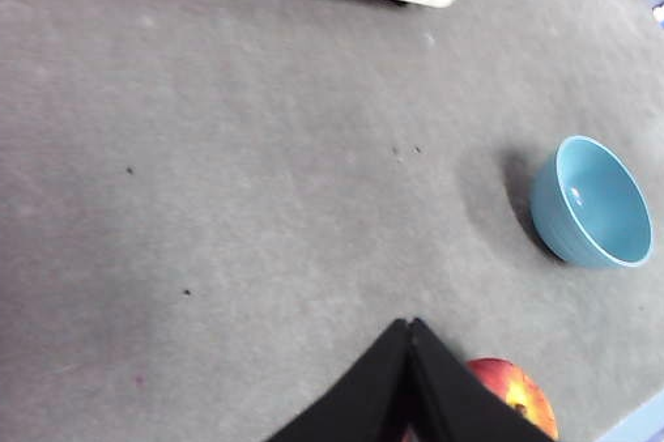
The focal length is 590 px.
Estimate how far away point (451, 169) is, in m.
0.481
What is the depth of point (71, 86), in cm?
32.0
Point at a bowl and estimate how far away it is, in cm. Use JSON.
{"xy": [590, 216], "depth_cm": 55.0}
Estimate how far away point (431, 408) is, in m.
0.092
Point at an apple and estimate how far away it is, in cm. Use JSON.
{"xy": [506, 379], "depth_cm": 34.5}
